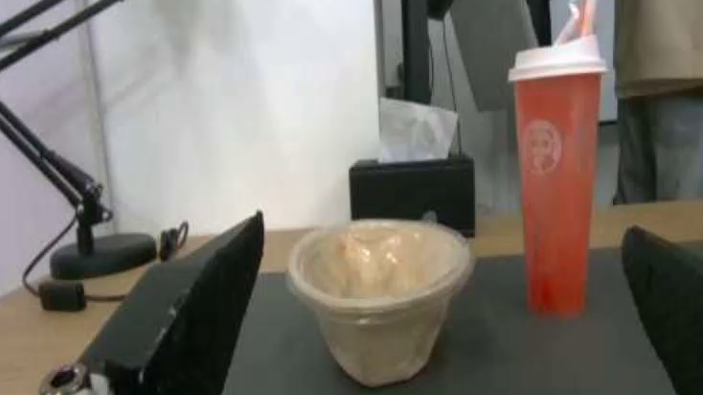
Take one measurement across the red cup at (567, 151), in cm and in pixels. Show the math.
True span: about 7.0 cm
Edge pixels: (517, 147), (595, 154)
Span in pixels = sqrt((595 - 517)^2 + (154 - 147)^2) = 78 px
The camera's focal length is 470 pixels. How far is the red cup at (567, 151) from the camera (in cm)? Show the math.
Depth = focal length * true span / span in pixels = 470 * 7.0 / 78 = 42.2 cm
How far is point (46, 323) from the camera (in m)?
0.515
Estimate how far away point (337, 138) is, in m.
0.887
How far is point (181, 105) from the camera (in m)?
0.880
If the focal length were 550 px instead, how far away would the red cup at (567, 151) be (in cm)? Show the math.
Depth = focal length * true span / span in pixels = 550 * 7.0 / 78 = 49.4 cm
